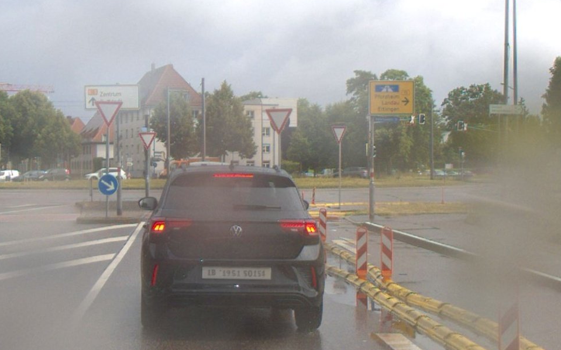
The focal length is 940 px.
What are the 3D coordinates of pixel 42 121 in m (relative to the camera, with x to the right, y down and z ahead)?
(-6.76, -1.45, 26.47)

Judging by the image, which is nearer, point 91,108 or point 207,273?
point 207,273

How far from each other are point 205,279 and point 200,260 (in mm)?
171

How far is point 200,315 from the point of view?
849 centimetres

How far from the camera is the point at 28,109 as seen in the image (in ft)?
99.3

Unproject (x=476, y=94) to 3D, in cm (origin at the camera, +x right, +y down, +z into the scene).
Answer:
(640, -253, 3150)

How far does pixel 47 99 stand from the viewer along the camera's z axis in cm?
2627

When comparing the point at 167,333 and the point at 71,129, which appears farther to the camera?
the point at 71,129

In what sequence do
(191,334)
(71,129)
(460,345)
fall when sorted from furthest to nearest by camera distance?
(71,129)
(191,334)
(460,345)

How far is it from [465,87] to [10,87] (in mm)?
14928

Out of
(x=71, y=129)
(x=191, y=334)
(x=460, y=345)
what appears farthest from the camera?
(x=71, y=129)

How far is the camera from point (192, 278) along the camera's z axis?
845 centimetres

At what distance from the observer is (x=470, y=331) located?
28.2 ft

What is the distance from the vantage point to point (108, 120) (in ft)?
88.4

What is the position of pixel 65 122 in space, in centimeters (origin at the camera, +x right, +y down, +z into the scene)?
(-615, -144, 2673)

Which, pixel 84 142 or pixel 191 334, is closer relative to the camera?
pixel 191 334

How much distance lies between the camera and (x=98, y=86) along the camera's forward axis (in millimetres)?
30872

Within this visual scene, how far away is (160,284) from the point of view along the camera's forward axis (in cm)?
854

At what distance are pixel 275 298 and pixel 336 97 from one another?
19.2m

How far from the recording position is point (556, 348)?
7409mm

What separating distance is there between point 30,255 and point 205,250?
952 centimetres

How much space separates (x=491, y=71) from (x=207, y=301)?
24483 mm

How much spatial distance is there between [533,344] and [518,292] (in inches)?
44.7
